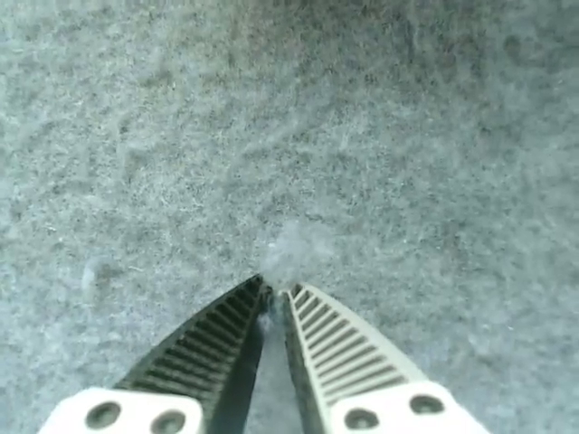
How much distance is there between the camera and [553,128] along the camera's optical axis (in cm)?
13.1

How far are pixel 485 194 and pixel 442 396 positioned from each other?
78 mm

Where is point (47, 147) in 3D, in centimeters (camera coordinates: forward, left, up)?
(15.8, 9.3, 2.7)

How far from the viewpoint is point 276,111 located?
0.480 ft

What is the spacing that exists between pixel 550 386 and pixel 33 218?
18.7 cm

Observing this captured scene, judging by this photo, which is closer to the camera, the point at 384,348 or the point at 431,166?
the point at 384,348

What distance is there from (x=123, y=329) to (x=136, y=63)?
0.10m

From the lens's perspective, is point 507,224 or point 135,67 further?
point 135,67

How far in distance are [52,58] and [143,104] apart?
4.5 cm

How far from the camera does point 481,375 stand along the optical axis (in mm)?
127

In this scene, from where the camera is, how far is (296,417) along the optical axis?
0.445 ft

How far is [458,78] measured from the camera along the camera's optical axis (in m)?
0.14

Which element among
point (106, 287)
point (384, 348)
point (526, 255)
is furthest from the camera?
point (106, 287)

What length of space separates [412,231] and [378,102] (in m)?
0.04

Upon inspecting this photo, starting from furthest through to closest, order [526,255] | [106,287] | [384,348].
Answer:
[106,287], [526,255], [384,348]

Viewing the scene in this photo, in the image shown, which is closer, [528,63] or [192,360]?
[192,360]

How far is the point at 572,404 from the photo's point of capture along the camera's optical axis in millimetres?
122

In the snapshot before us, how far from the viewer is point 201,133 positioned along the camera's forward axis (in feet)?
0.49

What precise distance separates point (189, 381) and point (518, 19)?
0.490 feet

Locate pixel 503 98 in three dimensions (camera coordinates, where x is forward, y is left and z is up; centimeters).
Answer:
(13.5, -7.0, 3.9)

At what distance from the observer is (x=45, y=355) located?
0.15m

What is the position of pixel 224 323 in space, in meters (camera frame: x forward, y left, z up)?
(0.108, 0.017, -0.028)

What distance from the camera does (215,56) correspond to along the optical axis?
0.15m
